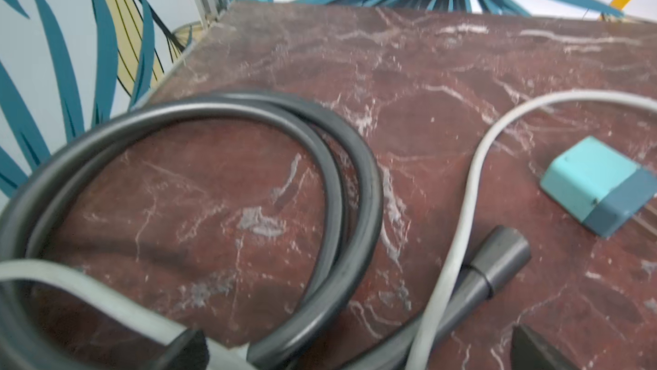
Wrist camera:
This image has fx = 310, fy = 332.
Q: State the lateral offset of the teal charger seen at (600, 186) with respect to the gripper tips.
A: I'd say 138 mm right.
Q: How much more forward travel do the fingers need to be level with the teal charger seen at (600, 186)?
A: Estimated 87 mm.
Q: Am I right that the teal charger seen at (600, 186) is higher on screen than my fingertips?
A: Yes.
